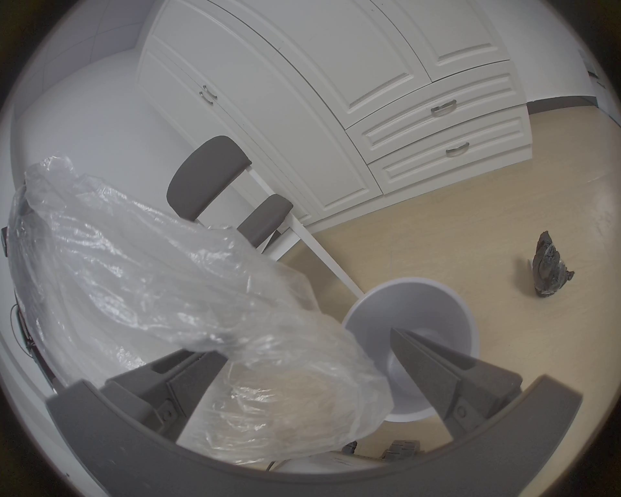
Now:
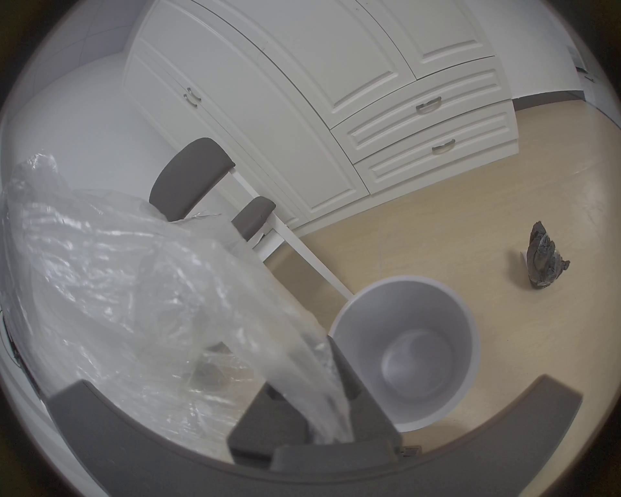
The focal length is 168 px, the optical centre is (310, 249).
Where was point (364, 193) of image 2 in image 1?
[377, 193]
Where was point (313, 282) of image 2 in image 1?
[324, 279]
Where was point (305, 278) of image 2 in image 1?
[316, 274]
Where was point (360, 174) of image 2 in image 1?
[374, 174]
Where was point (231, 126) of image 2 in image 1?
[247, 124]
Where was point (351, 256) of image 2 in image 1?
[362, 255]
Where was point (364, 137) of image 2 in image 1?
[379, 137]
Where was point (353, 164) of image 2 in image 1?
[367, 164]
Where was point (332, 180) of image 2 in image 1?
[346, 179]
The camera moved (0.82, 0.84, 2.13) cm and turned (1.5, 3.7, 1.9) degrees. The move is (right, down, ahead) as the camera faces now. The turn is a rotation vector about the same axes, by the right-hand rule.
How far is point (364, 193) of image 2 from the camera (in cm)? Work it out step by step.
Match in image 1: (377, 193)
Lens distortion: small
With the camera's turn undone = (377, 193) rotated by (-1.5, -3.7, -1.9) degrees = (362, 197)
Disparity in y = 197 − 193 = 4 px, too small to triangulate
Depth ≈ 80.1 cm
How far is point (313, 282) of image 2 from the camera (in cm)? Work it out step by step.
Match in image 1: (324, 279)
Lens distortion: small
With the camera's turn undone = (324, 279) rotated by (-1.5, -3.7, -1.9) degrees = (314, 283)
Disparity in x = 314 − 313 = 1 px, too small to triangulate
Depth ≈ 78.0 cm
